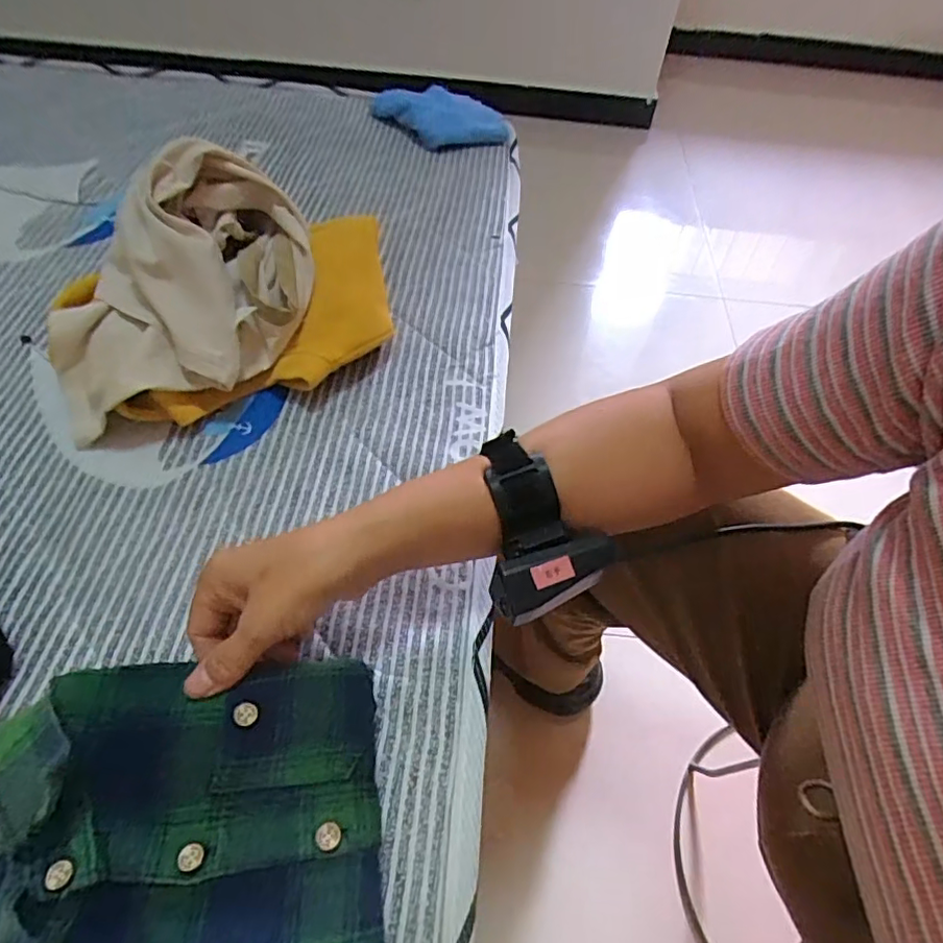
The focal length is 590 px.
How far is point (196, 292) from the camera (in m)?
0.374
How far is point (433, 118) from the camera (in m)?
0.752
